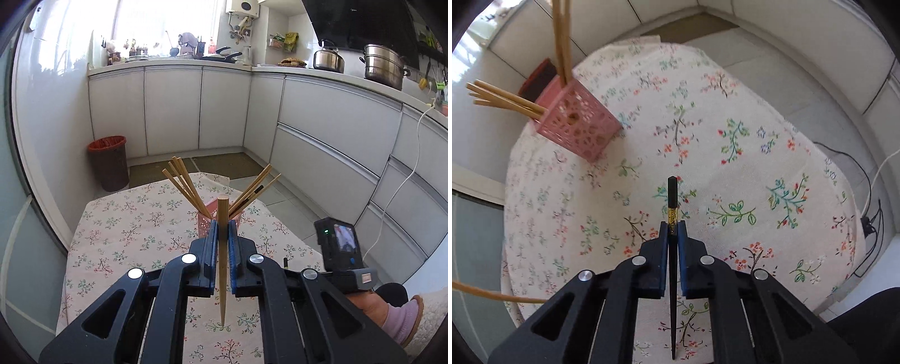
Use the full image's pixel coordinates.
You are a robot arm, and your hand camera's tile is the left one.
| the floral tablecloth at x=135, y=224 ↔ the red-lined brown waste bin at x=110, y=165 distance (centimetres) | 60.7 |
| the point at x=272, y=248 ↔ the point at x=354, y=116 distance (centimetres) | 64.3 |
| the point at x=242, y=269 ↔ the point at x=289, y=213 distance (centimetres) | 91.4 |
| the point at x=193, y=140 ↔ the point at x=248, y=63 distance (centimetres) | 93.9 |
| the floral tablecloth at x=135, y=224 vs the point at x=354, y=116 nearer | floral tablecloth at x=135, y=224 |
